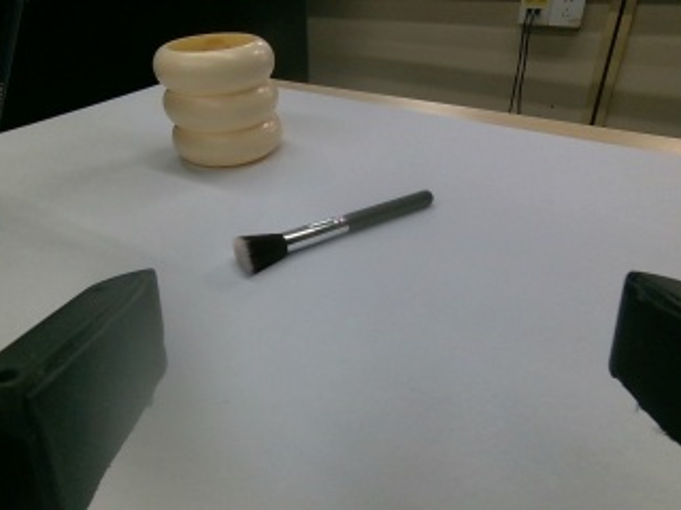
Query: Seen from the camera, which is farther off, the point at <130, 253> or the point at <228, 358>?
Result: the point at <130, 253>
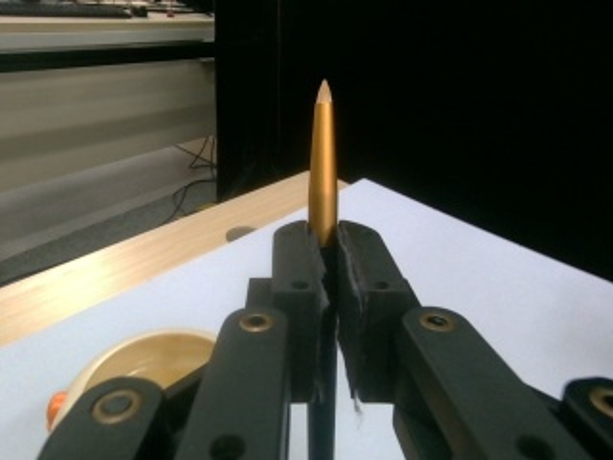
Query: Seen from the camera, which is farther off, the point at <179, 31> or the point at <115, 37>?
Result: the point at <179, 31>
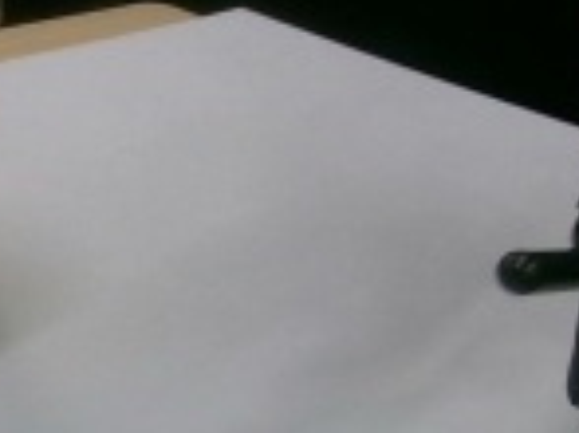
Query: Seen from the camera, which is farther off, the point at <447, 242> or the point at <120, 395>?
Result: the point at <447, 242>
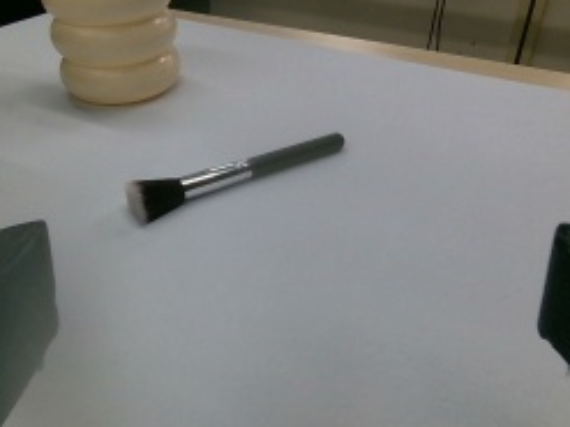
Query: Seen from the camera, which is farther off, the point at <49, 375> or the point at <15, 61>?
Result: the point at <15, 61>
